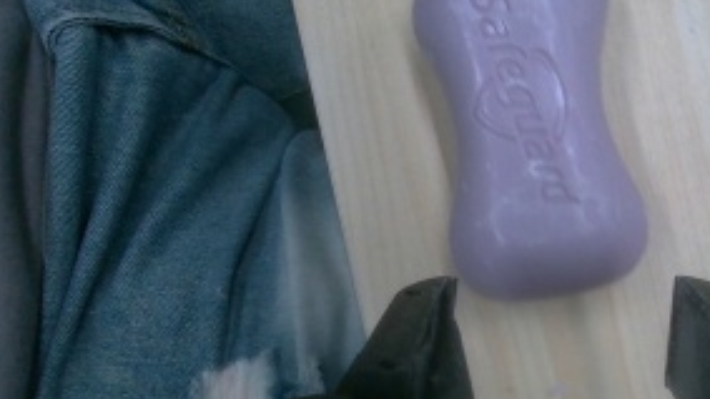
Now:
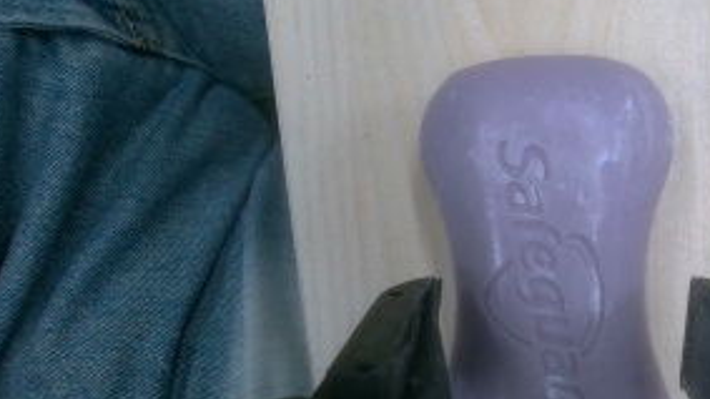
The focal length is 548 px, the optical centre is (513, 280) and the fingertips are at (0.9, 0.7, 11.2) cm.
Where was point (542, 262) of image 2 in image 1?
[514, 74]
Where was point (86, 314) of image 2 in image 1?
[154, 262]
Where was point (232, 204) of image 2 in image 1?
[267, 174]
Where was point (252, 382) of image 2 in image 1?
[297, 299]
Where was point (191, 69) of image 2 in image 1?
[225, 68]
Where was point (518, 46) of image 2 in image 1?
out of view
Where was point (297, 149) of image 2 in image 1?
[319, 67]
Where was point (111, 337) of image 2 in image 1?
[176, 278]
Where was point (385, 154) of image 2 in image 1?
[388, 58]
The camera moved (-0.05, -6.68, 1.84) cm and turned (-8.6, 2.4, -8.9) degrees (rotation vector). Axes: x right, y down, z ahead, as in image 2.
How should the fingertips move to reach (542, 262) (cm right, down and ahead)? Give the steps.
In image 1: (514, 74)
Lens distortion: small
Without the rotation = (514, 74) rotated by (8.6, -2.4, 8.9) degrees = (531, -25)
Shift in y = -25 - 262 = -287 px
Pixels from centre = -25 - 280 = -305 px
Depth = (focal length * move down - pixels from centre * move ahead) / shift = (548 * (-6.68) - (-305) * 1.84) / (-287) = (-3660.64 - (-561.2)) / (-287) = -3099.44 / (-287) = 10.8 cm
Right of the camera = (x - centre x) * depth / focal length = (542 - 513) * 10.8 / 548 = 0.6 cm
Down from the camera = (y - centre y) * depth / focal length = (262 - 280) * 10.8 / 548 = -0.4 cm
Offset = (right, down, depth) - fingertips = (0.6, -0.4, 10.8) - (0.9, 0.7, 11.2) = (-0.3, -1.1, -0.4) cm
Between the fingers? maybe
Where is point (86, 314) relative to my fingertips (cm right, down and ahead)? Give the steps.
In image 1: (154, 262)
Lens distortion: small
Without the rotation = (154, 262) rotated by (8.6, -2.4, 8.9) degrees = (125, 116)
Shift in y = 116 - 314 = -198 px
Pixels from centre = 116 - 280 = -164 px
Depth = (focal length * move down - pixels from centre * move ahead) / shift = (548 * (-6.68) - (-164) * 1.84) / (-198) = (-3660.64 - (-301.76)) / (-198) = -3358.88 / (-198) = 17.0 cm
Right of the camera: about -13.4 cm
Down from the camera: about 1.1 cm
Offset = (right, down, depth) - fingertips = (-13.4, 1.1, 17.0) - (0.9, 0.7, 11.2) = (-14.3, 0.4, 5.8) cm
Between the fingers? no
